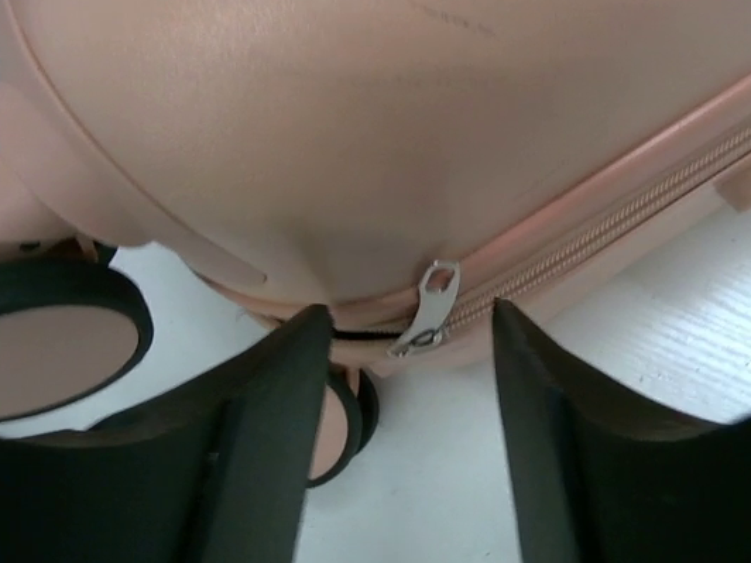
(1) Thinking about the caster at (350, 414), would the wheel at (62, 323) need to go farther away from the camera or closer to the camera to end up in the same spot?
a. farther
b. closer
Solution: a
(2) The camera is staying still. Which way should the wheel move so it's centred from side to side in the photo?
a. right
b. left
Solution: a
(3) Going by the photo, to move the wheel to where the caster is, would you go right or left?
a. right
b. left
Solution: a
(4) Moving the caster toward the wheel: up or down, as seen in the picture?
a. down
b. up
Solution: b
